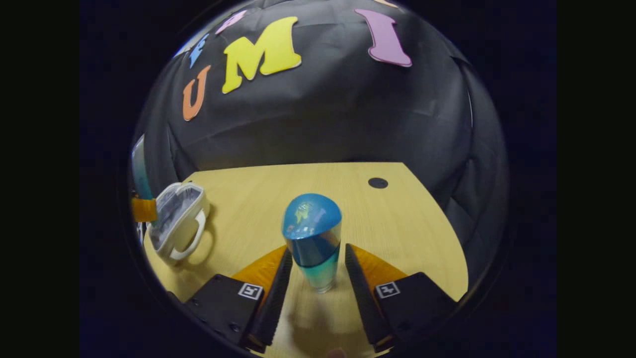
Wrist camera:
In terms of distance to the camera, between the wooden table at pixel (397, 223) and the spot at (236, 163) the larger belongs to the spot at (236, 163).
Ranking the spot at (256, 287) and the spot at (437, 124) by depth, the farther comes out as the spot at (437, 124).
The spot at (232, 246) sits 29.1 centimetres from the camera.
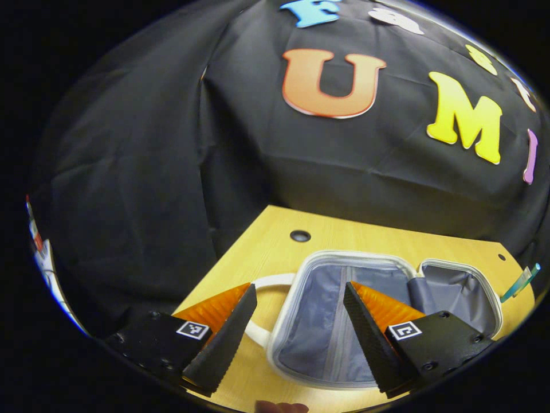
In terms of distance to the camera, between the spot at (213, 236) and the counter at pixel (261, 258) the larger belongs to the spot at (213, 236).
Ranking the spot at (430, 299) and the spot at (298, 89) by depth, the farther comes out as the spot at (298, 89).
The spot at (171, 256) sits 53.8 centimetres from the camera.
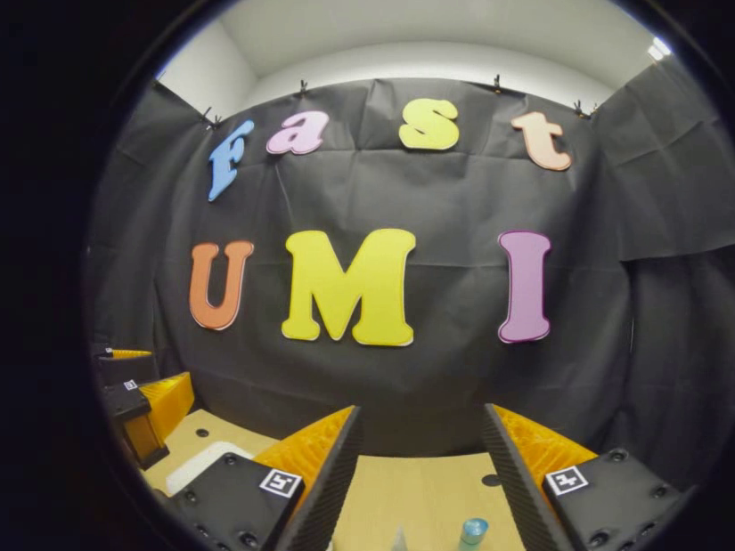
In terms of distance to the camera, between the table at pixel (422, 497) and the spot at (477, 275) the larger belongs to the spot at (477, 275).
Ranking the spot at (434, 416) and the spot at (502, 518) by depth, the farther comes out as the spot at (434, 416).
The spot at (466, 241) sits 72.3 centimetres from the camera.
